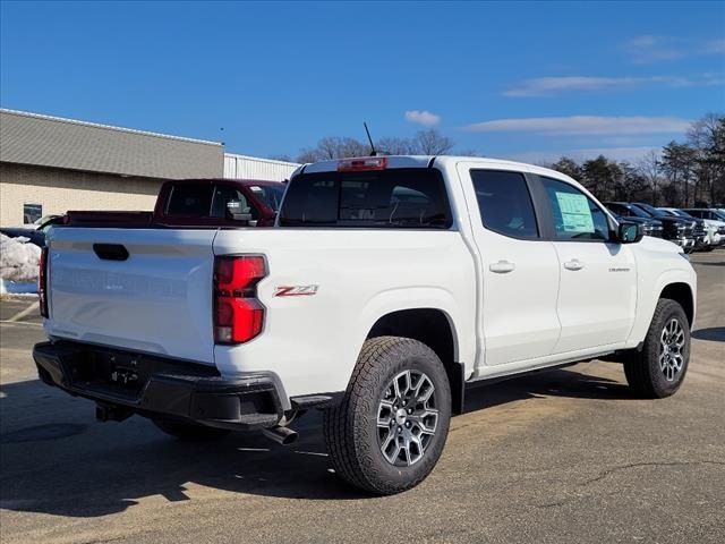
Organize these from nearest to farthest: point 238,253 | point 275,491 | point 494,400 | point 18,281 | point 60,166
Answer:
point 238,253 < point 275,491 < point 494,400 < point 18,281 < point 60,166

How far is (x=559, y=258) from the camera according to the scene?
5.39 m

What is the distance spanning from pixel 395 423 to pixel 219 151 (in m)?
39.1

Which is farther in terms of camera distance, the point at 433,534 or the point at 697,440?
the point at 697,440

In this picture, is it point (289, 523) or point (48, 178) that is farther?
point (48, 178)

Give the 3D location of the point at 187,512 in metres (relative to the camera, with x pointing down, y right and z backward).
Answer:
(1.37, -0.99, -4.20)

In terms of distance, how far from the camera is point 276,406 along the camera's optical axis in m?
3.70

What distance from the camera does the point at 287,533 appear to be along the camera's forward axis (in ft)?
12.6

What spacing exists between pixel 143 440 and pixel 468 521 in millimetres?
2951

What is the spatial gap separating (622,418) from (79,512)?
4110 mm

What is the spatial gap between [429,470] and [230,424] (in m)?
1.44

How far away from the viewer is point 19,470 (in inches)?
202

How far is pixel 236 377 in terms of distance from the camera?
358 cm

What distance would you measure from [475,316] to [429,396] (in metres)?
0.63

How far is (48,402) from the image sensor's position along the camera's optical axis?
7.01 meters

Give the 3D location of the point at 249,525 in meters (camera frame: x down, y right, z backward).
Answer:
(1.36, -0.60, -3.96)

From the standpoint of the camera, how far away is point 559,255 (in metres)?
5.40

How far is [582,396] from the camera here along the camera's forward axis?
6824mm

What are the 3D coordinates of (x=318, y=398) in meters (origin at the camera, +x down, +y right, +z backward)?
(0.66, -0.23, -3.84)

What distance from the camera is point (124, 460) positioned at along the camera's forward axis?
5273mm

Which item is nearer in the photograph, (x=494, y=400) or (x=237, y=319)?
(x=237, y=319)

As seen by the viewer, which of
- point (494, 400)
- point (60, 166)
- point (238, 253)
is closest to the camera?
point (238, 253)

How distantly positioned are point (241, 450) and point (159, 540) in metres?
1.63
